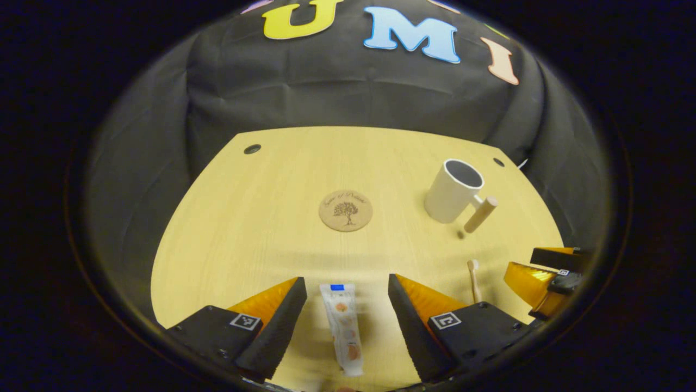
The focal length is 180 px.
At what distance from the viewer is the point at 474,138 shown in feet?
2.186

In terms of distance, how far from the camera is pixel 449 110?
0.584 metres

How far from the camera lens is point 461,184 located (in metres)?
0.227

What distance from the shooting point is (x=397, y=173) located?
41.6cm

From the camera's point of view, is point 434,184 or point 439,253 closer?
point 439,253

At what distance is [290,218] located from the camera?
0.308m

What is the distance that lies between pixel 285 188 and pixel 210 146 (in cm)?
82.8

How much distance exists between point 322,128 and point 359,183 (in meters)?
0.360

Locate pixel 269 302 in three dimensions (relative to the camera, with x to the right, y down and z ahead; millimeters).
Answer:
(-56, 81, 93)

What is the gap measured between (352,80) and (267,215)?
0.640 meters

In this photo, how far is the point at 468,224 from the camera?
246mm

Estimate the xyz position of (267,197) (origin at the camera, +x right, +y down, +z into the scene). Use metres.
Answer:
(-0.174, -0.007, 0.346)

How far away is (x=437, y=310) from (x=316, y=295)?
0.177m

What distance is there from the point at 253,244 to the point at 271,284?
8.8 centimetres

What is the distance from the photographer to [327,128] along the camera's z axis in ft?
1.963

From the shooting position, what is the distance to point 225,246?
0.811 ft

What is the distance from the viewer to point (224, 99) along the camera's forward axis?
1.770 feet

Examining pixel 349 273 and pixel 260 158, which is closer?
pixel 349 273

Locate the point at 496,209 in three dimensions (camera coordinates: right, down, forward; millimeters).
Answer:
(373, 27, 325)

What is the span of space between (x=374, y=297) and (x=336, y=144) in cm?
47.2

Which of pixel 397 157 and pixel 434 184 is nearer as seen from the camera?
pixel 434 184

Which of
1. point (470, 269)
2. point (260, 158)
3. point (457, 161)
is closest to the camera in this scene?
point (470, 269)

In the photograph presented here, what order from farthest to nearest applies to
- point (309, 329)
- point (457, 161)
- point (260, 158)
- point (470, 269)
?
point (260, 158) → point (457, 161) → point (470, 269) → point (309, 329)
